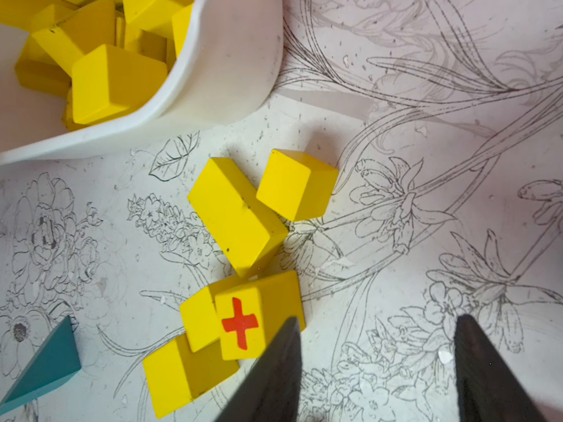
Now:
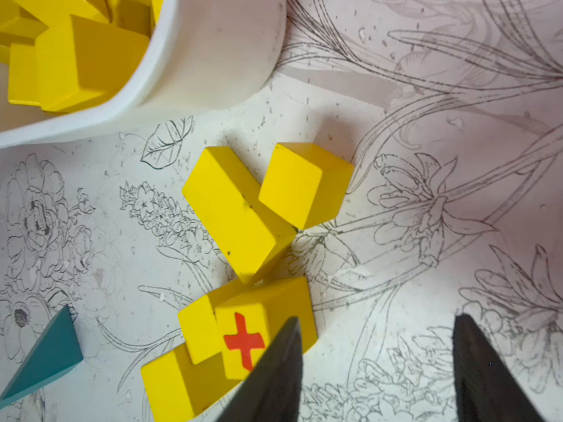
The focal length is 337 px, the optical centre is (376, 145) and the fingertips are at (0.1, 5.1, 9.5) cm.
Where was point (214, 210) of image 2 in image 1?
[216, 212]
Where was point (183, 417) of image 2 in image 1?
[181, 402]
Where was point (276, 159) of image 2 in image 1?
[271, 162]
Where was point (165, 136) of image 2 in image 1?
[173, 151]
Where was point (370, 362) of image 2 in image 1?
[352, 344]
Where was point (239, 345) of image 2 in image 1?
[235, 327]
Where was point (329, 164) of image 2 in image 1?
[316, 165]
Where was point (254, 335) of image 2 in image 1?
[249, 316]
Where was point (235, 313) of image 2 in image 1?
[232, 298]
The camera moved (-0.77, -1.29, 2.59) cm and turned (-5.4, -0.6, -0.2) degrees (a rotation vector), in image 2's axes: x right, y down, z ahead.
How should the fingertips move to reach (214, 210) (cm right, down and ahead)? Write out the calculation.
In image 1: (216, 212)
Lens distortion: small
Corrected for the turn = (216, 212) rotated by (5.4, 0.6, 0.2) degrees = (222, 179)
Disparity in y = 179 − 210 = -31 px
Pixels from centre = 179 − 145 = 34 px
Depth = (focal length × move down − pixels from centre × move ahead) ÷ disparity = (337 × (-1.29) − 34 × 2.59) ÷ (-31) = (-434.73 − 88.06) ÷ (-31) = -522.79 ÷ (-31) = 16.9 cm
Right of the camera ≈ -8.1 cm
Down from the camera ≈ 3.1 cm
Offset = (right, down, depth) − fingertips = (-8.1, 3.1, 16.9) − (0.1, 5.1, 9.5) = (-8.2, -2.0, 7.4) cm
Between the fingers? no
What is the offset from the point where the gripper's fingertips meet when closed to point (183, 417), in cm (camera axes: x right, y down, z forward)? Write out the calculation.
In image 1: (181, 402)
Lens distortion: small
Corrected for the turn = (181, 402) rotated by (5.4, 0.6, 0.2) degrees = (197, 353)
Disparity in y = 353 − 417 = -64 px
Pixels from centre = 353 − 145 = 208 px
Depth = (focal length × move down − pixels from centre × move ahead) ÷ disparity = (337 × (-1.29) − 208 × 2.59) ÷ (-64) = (-434.73 − 538.72) ÷ (-64) = -973.45 ÷ (-64) = 15.2 cm
Right of the camera ≈ -8.7 cm
Down from the camera ≈ 11.5 cm
Offset = (right, down, depth) − fingertips = (-8.7, 11.5, 15.2) − (0.1, 5.1, 9.5) = (-8.8, 6.4, 5.7) cm
Between the fingers? no
